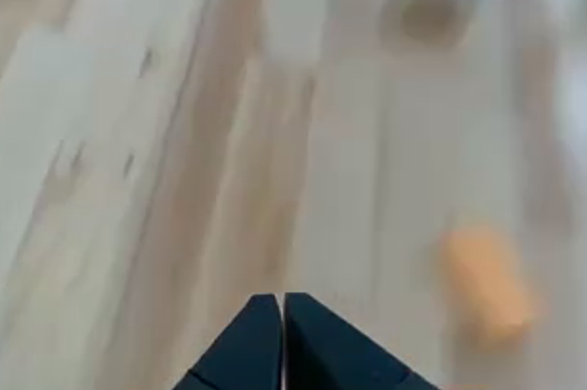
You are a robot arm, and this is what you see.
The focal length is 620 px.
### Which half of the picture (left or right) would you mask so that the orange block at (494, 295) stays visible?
left

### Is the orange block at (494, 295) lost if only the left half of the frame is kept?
yes

